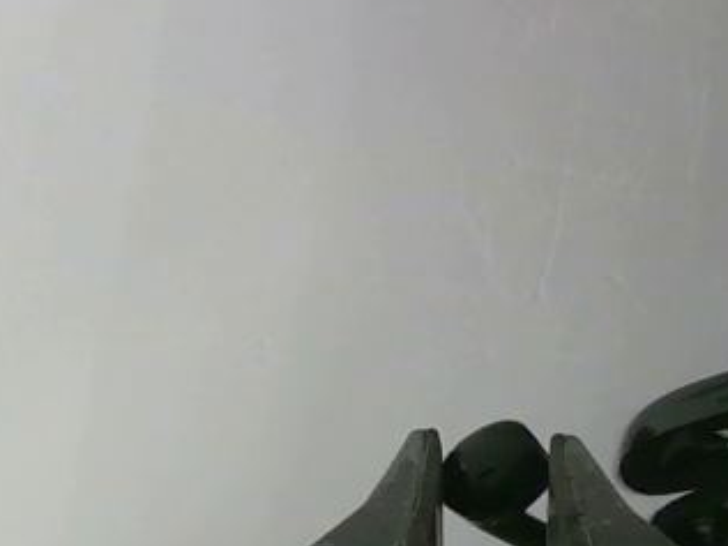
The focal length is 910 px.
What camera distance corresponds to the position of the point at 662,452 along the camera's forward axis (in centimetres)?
17.0

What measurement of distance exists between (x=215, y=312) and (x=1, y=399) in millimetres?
160

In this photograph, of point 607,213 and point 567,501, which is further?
point 607,213

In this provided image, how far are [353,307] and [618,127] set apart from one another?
248 millimetres

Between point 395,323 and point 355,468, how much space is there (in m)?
0.114

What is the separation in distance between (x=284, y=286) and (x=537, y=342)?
0.196 m

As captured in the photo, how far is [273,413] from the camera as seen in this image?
68.5 cm

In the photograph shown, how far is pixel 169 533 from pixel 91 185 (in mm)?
258

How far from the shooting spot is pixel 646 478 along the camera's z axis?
17.2cm

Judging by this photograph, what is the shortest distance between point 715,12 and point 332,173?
328 mm

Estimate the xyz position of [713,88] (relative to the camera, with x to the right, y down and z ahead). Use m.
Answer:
(0.277, -0.148, 0.696)

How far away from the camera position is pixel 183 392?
0.683 m

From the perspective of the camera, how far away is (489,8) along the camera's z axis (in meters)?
0.692

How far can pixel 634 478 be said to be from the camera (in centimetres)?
17.2

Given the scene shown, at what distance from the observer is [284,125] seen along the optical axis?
2.253 ft

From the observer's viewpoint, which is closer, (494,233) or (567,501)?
(567,501)

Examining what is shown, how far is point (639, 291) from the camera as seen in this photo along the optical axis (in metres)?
0.692

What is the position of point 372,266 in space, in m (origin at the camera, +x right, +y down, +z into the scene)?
(0.008, -0.005, 0.688)

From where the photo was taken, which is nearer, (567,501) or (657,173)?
(567,501)

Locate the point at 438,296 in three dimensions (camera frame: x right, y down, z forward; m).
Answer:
(0.058, 0.018, 0.689)

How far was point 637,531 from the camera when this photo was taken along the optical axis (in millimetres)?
95
